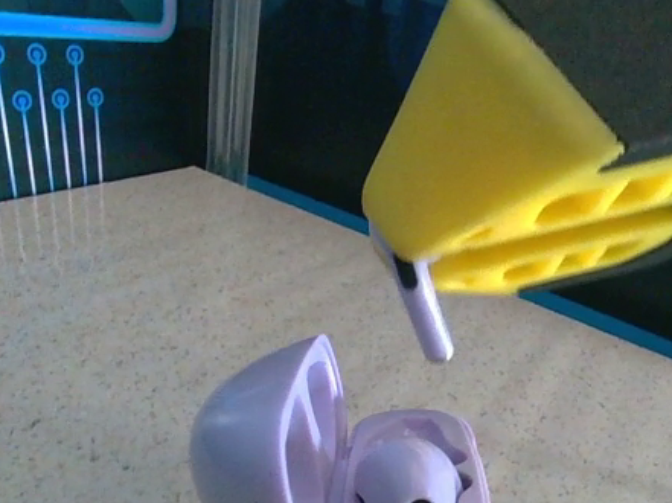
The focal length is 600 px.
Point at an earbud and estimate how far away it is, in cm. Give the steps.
Position in the image: (407, 483)
Opposite edges: (355, 493), (459, 493)
Size in the image = 459 - 355 = 104 px
Physical size ~ 1.3 cm
Depth = focal length * physical size / size in the image = 600 * 1.3 / 104 = 7.5 cm
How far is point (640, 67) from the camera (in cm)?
8.2
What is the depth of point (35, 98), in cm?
53.7
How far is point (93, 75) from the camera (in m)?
0.58
